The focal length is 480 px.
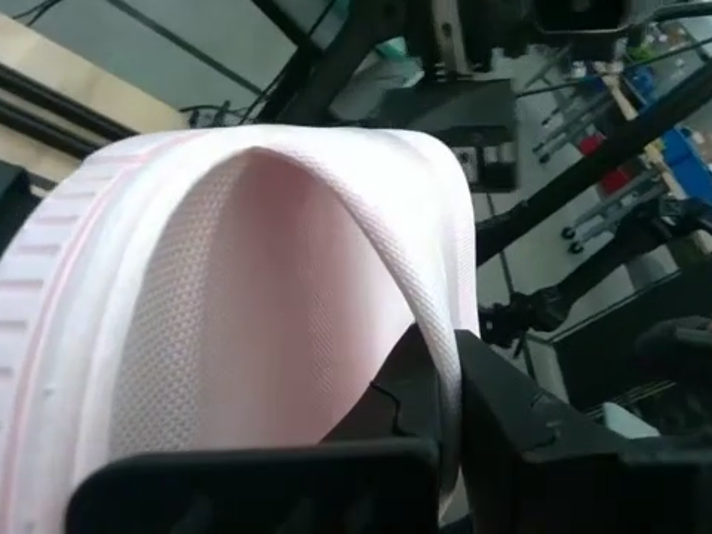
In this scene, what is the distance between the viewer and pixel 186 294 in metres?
0.119

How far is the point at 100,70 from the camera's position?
729mm

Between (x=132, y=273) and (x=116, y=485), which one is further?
(x=132, y=273)

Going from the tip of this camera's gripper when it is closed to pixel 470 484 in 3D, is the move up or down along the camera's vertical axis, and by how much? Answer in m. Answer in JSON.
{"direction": "down", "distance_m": 0.018}

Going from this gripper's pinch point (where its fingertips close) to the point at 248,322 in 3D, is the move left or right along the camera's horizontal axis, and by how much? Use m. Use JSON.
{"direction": "left", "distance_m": 0.052}

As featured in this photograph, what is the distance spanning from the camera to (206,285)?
0.125 meters

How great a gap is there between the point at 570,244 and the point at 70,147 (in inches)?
156.98

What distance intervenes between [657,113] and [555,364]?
267.4 cm

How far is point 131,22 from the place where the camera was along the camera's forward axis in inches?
85.71

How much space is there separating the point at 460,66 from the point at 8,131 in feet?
1.935

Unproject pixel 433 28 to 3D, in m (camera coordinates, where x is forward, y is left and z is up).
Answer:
(0.217, -0.036, 0.109)

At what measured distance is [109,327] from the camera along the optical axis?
0.293 ft

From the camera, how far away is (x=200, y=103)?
7.158ft

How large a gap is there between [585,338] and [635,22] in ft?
10.018

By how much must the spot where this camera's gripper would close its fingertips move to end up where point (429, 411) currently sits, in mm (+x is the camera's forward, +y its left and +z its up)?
(-41, 11, 0)

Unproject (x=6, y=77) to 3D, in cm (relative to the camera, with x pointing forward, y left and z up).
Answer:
(60.6, 40.7, 22.2)

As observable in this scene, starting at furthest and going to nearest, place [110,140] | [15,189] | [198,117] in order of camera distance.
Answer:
[198,117] → [110,140] → [15,189]

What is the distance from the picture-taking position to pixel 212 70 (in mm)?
2359

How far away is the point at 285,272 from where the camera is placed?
0.486 ft

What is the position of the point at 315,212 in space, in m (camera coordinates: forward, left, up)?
(0.141, 0.011, 0.016)

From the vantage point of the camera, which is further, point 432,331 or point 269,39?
point 269,39

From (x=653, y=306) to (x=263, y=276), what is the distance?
305.0 centimetres

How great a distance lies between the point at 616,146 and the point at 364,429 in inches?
27.62

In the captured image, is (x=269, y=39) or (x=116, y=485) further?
(x=269, y=39)

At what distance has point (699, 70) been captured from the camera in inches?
22.05

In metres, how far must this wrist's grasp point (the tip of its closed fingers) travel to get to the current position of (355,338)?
0.051

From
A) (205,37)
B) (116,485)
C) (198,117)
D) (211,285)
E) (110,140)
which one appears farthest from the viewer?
(205,37)
